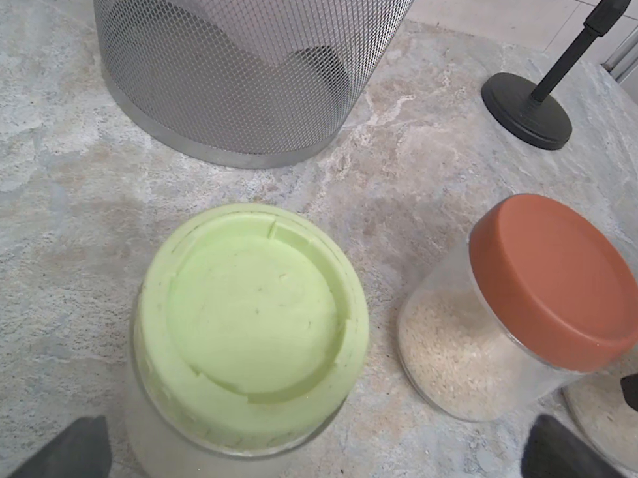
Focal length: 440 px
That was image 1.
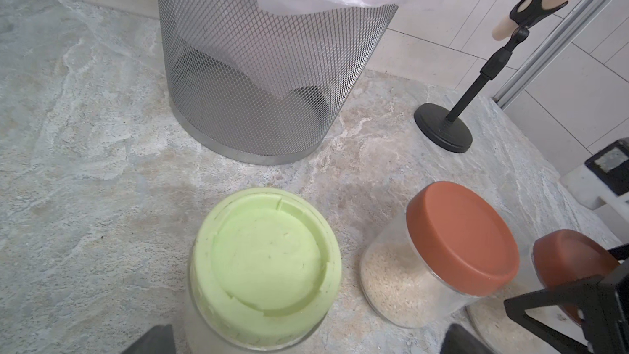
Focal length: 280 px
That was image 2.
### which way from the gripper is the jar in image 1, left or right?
right

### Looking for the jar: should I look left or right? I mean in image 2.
right

